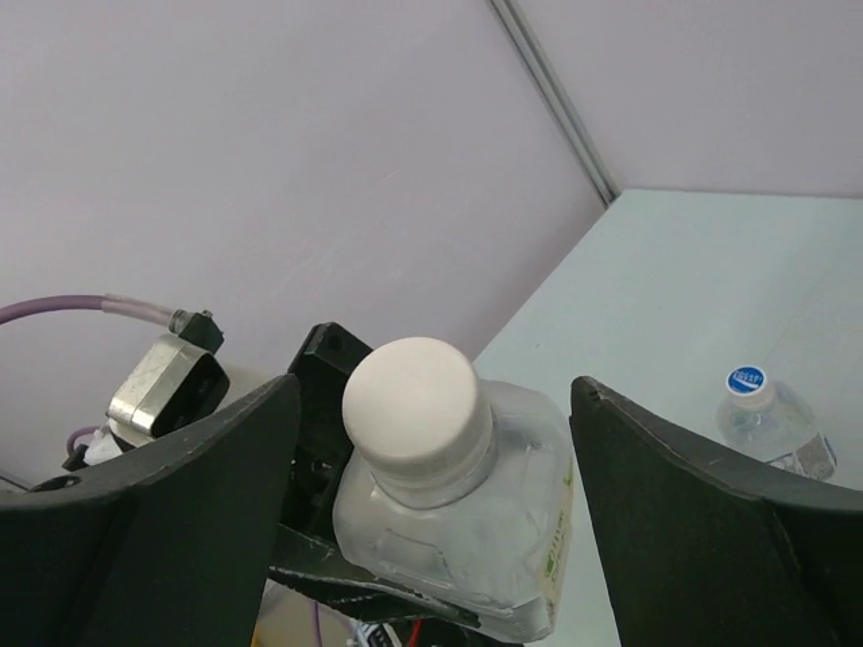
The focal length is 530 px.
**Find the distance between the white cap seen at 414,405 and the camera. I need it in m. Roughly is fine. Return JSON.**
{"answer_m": 0.14}

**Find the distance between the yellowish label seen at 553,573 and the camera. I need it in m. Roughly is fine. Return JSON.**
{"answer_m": 0.18}

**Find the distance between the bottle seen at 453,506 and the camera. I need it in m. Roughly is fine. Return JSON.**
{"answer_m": 0.16}

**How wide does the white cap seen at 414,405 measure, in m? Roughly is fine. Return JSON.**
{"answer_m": 0.04}

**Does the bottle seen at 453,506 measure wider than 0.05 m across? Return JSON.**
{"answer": true}

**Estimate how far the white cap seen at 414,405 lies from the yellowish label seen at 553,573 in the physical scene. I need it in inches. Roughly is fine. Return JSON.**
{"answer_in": 4}

